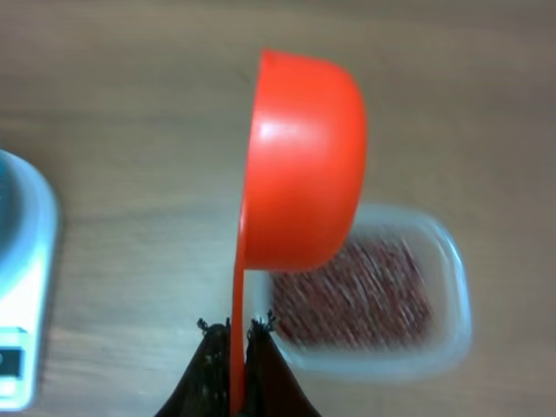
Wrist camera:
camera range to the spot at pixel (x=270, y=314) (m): 0.319
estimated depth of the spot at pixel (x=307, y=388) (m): 0.326
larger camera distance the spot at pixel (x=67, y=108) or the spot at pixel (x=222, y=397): spot at pixel (x=67, y=108)
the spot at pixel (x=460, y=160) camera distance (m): 0.406
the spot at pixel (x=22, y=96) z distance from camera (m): 0.369
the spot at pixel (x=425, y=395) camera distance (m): 0.336
